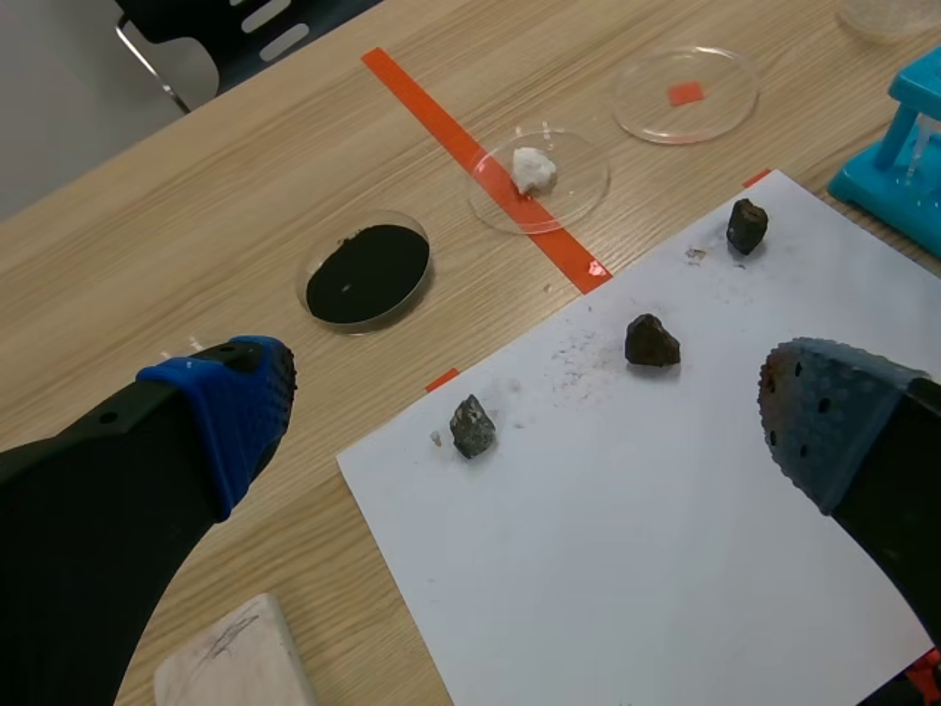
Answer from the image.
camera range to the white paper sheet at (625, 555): 250 mm
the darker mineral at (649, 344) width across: 24 mm
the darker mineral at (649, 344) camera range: 279 mm
